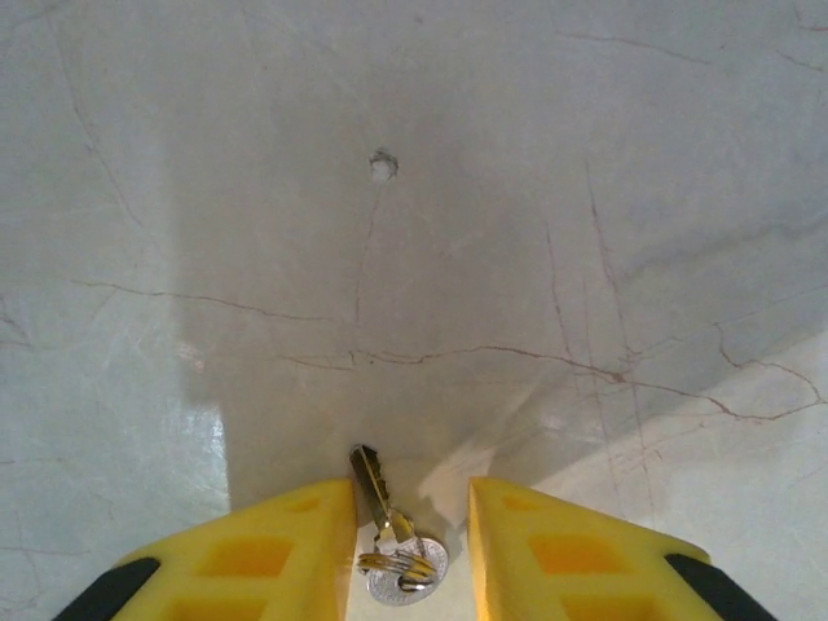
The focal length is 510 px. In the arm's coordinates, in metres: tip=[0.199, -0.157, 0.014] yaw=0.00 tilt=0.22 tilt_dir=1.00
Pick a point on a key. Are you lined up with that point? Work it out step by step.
Key: at (371, 485)
Spot straight below the gripper: (410, 501)
Error right in the picture: about -0.007 m
Error up in the picture: about 0.004 m
Picture right, in the arm's axes = (cos(yaw), sin(yaw)) = (cos(0.00), sin(0.00)) = (1.000, 0.000)
Picture up, in the arm's axes = (-sin(yaw), cos(yaw)) = (0.000, 1.000)
Move = error right * picture right + error up * picture up = -0.007 * (1.000, 0.000) + 0.004 * (0.000, 1.000) = (-0.007, 0.004) m
Target = tip + move = (0.199, -0.157) + (-0.007, 0.004) = (0.192, -0.153) m
Length of the move = sqrt((-0.007)^2 + 0.004^2) = 0.008 m
Lined up (within 0.02 m)? 0.008 < 0.02, so yes
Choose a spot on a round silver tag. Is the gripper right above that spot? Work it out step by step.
Round silver tag: at (388, 589)
Spot straight below the gripper: (410, 501)
Error right in the picture: about -0.005 m
Error up in the picture: about -0.021 m
Picture right, in the arm's axes = (cos(yaw), sin(yaw)) = (cos(0.00), sin(0.00)) = (1.000, 0.000)
Picture up, in the arm's axes = (-sin(yaw), cos(yaw)) = (0.000, 1.000)
Move = error right * picture right + error up * picture up = -0.005 * (1.000, 0.000) + (-0.021) * (0.000, 1.000) = (-0.005, -0.021) m
Target = tip + move = (0.199, -0.157) + (-0.005, -0.021) = (0.194, -0.178) m
Length of the move = sqrt((-0.005)^2 + (-0.021)^2) = 0.022 m
Lined up (within 0.02 m)? 0.022 >= 0.02, so no
